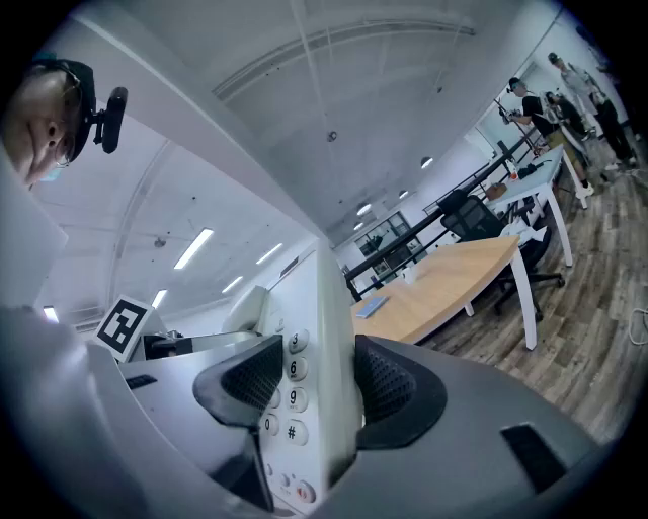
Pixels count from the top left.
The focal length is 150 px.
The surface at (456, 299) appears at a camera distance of 0.47 metres.
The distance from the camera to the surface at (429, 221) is 1.27 metres.
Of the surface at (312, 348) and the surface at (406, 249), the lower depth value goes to the surface at (312, 348).
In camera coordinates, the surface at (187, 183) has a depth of 1.84 metres.
